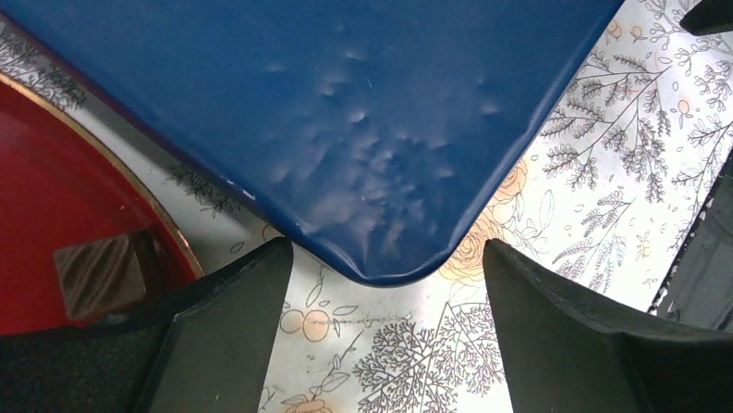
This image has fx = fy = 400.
Which side of the frame, left or right, is free of the chocolate seen at 107,267? right
Suppose someone nudged the chocolate seen at 107,267 farther from the gripper. In the camera's view, would it shift right or left? left
